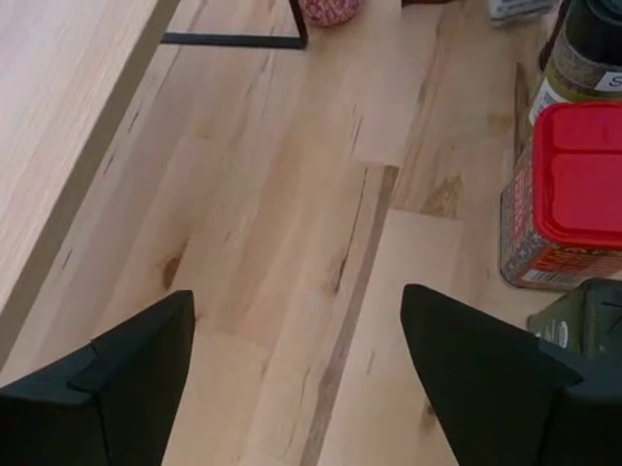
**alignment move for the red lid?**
12.8 cm to the right, then 3.0 cm up

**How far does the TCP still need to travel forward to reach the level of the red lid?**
about 7.5 cm

